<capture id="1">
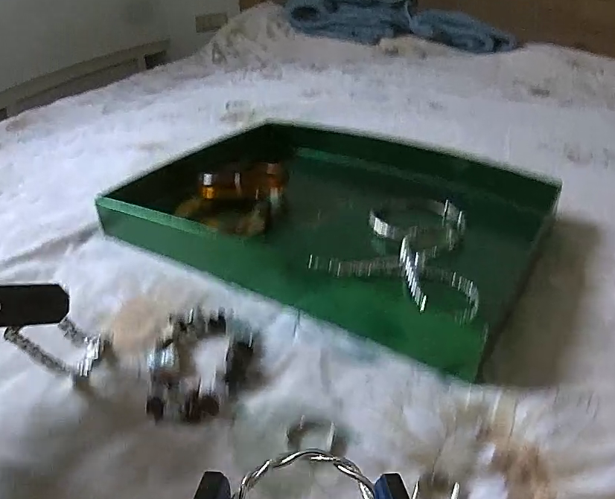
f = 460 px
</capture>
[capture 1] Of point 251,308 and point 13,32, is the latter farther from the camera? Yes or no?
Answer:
yes
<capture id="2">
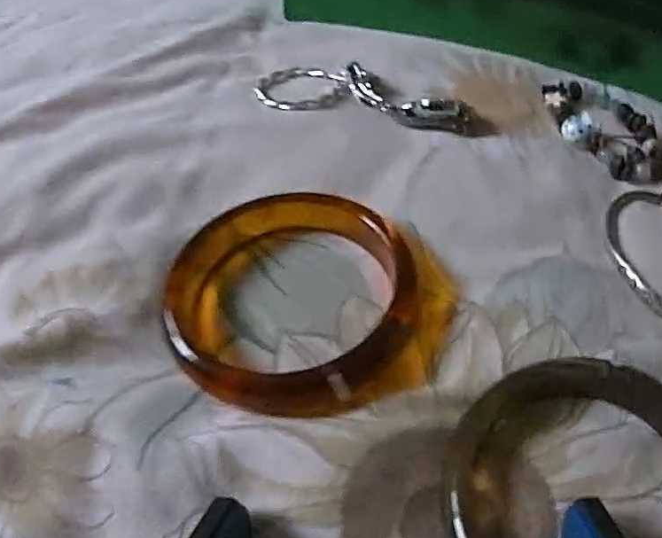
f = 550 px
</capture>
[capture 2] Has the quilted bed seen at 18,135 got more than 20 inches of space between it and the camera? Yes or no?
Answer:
no
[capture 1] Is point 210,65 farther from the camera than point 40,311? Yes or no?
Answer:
yes
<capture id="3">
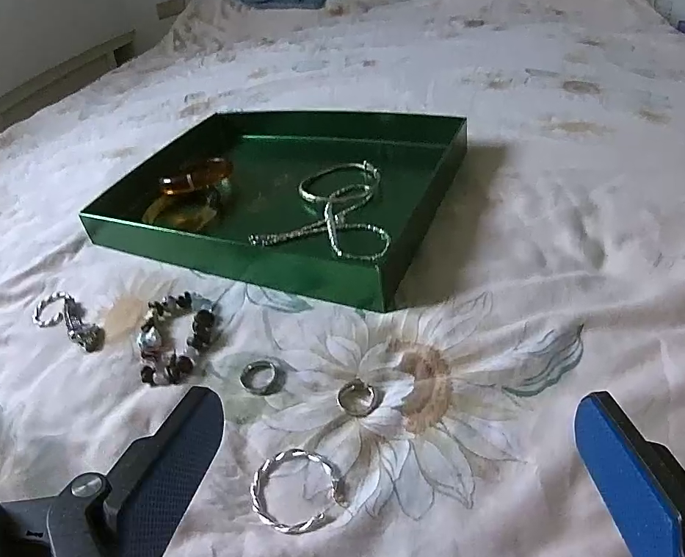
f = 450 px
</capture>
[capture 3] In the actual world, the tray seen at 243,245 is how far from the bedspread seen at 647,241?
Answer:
10.5 inches
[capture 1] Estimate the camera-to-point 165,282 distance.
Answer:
11.0 inches
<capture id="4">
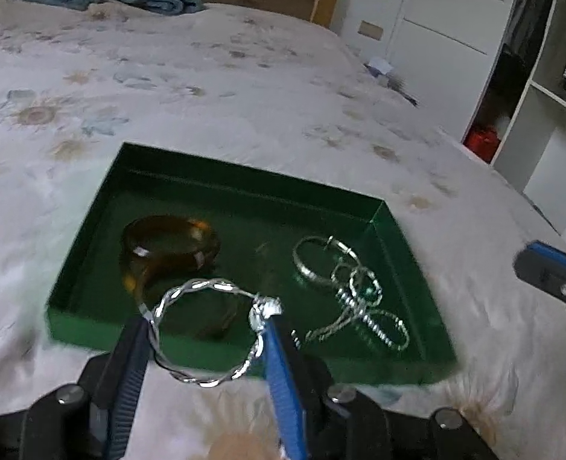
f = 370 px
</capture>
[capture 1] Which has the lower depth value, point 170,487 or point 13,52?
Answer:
point 170,487
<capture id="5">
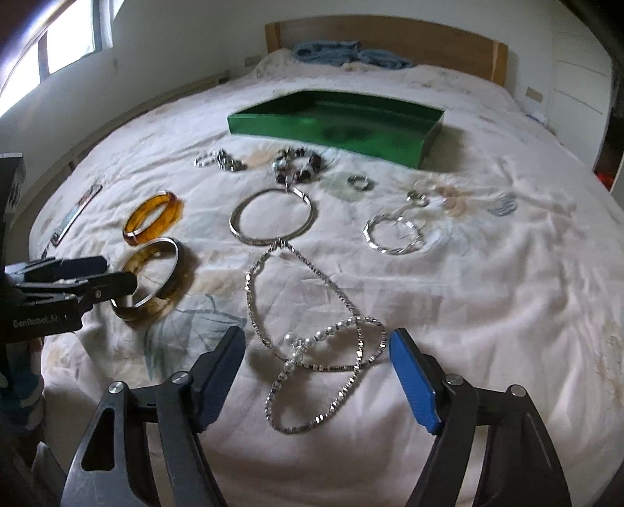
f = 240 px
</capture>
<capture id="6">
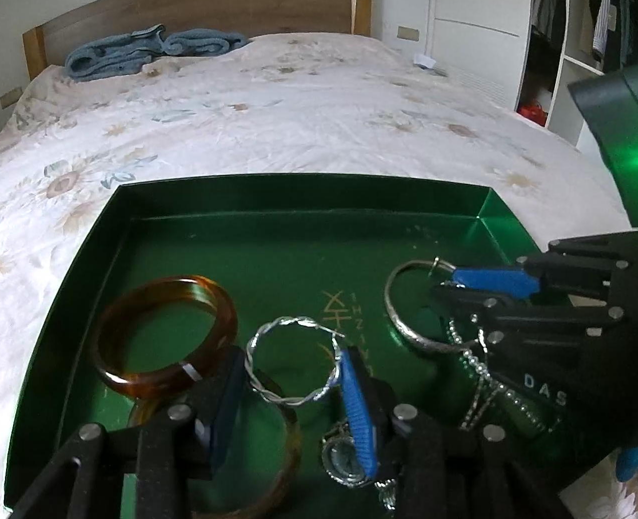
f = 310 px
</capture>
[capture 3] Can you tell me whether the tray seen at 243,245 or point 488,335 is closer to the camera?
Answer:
point 488,335
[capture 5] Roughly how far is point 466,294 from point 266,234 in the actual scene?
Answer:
5.7 inches
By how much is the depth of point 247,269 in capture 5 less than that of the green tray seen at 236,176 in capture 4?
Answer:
9.2 inches
